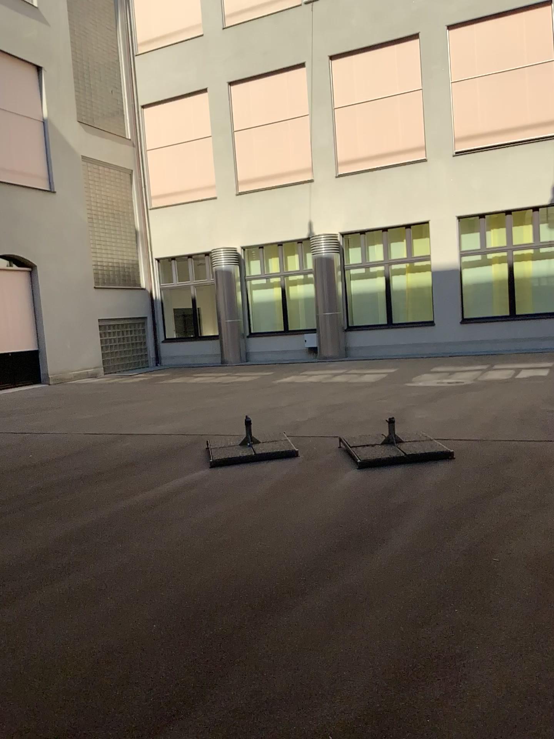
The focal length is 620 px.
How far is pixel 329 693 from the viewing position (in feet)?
7.79

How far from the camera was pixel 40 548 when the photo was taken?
4.12 metres

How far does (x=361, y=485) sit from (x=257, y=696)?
257 cm

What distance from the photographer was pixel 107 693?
8.23 feet

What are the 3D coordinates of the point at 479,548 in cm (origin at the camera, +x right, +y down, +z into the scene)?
(115, 104, 354)

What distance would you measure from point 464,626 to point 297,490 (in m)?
2.22

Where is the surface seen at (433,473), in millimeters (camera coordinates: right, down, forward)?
(1240, 850, 4945)

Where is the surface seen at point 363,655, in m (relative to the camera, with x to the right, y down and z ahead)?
(0.36, 1.21, 2.60)

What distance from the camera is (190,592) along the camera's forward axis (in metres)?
3.33

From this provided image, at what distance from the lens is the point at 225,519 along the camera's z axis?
4375 mm

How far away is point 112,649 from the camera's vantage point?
282cm

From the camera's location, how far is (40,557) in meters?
3.98

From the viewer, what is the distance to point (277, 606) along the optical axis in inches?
122

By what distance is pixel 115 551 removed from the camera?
3.97m

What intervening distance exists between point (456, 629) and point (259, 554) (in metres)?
1.36
